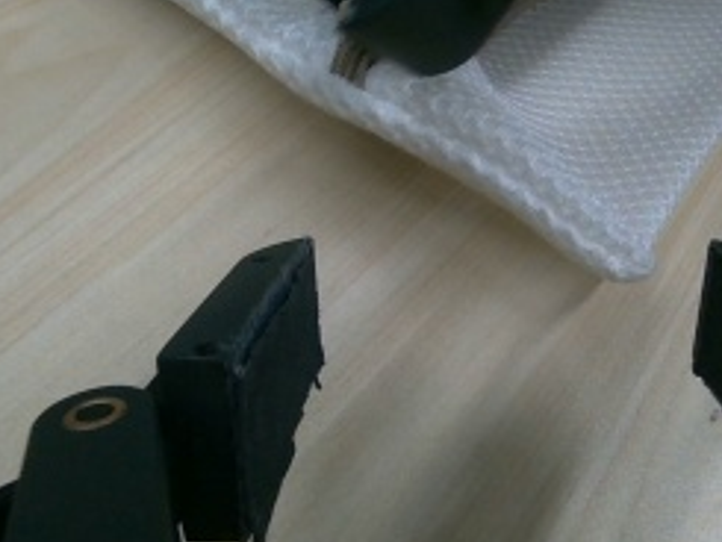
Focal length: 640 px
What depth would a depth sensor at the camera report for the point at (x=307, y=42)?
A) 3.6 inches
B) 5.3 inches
B
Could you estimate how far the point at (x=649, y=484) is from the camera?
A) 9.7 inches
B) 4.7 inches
B
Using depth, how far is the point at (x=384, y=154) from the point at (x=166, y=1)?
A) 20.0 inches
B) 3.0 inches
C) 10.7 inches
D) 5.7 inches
B
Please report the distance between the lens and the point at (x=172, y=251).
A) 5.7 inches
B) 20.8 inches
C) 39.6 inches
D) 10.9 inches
A
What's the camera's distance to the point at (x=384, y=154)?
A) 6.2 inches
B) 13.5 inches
A
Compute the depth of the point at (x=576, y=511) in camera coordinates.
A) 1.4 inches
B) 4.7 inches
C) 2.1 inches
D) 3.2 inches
B
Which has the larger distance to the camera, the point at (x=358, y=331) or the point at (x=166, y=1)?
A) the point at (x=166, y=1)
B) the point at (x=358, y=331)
A
